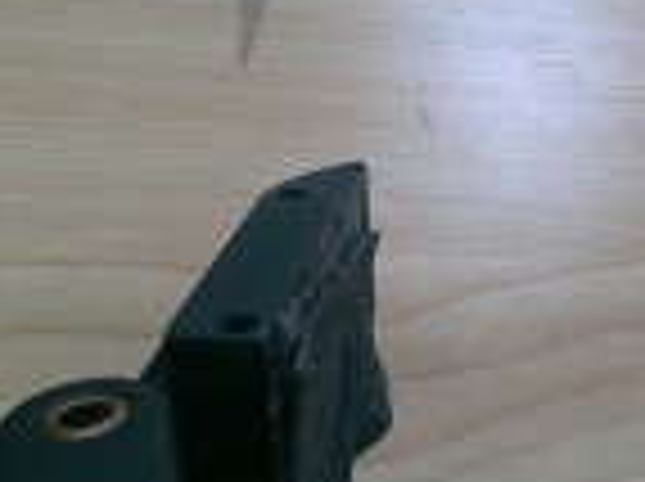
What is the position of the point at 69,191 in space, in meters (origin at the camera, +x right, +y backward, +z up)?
(-0.040, -0.170, 0.008)

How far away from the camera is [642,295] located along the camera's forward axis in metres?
0.160

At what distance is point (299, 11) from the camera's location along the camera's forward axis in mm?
213

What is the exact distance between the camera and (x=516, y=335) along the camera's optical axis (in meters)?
0.153

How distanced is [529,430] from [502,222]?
0.043 m

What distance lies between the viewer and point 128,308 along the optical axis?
15.3cm

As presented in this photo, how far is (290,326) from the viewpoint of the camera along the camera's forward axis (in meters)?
0.075

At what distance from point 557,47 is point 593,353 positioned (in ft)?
0.283

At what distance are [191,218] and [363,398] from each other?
0.248 ft

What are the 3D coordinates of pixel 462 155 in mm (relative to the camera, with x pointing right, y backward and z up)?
(27, -183, 16)

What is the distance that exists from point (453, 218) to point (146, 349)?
5.6cm

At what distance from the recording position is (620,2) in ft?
0.745

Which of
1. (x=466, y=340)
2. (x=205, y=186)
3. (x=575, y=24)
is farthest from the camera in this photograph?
(x=575, y=24)

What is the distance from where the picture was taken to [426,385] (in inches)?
5.74

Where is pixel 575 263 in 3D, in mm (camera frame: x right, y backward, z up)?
(44, -165, -4)

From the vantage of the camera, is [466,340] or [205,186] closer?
[466,340]

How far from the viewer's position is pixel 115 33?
0.202m

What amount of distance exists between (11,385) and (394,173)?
72mm

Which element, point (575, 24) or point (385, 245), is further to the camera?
point (575, 24)

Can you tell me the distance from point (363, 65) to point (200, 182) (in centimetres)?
4.7

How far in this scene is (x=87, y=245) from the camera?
16.2 centimetres

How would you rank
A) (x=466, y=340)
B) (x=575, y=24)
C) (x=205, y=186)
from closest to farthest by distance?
(x=466, y=340) → (x=205, y=186) → (x=575, y=24)
